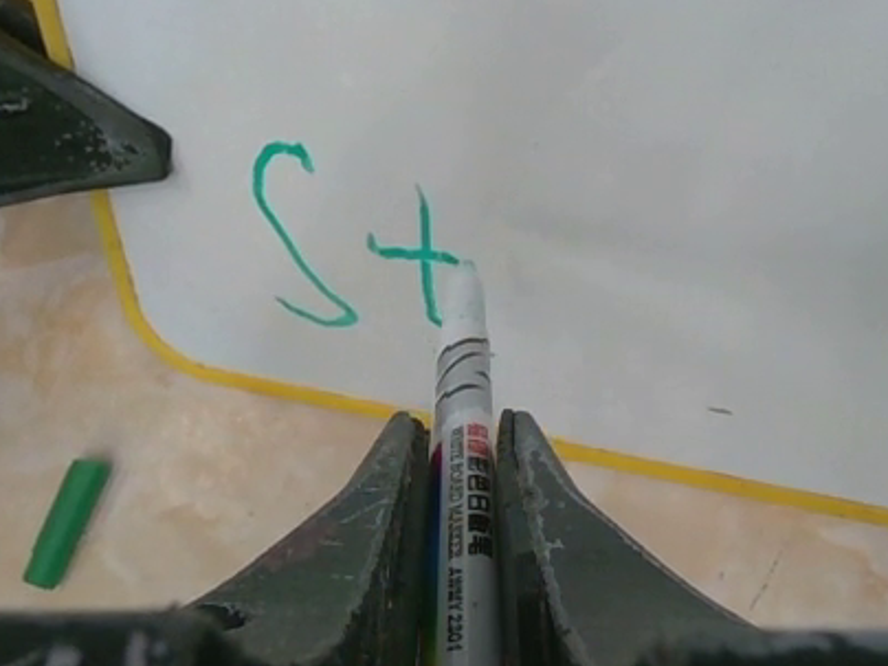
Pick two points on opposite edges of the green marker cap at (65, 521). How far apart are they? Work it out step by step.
Real span ≈ 4.2 cm
Opposite edges: (37, 584), (94, 460)
Apparent span = sqrt((94 - 37)^2 + (584 - 460)^2) = 136 px
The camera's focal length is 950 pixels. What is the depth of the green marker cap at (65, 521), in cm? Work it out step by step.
Distance = focal length * real span / apparent span = 950 * 4.2 / 136 = 29.3 cm
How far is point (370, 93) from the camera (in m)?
0.218
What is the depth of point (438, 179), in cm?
22.6
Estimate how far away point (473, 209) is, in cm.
23.0
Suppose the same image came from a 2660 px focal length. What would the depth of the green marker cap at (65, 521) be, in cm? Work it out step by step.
Distance = focal length * real span / apparent span = 2660 * 4.2 / 136 = 82.1 cm
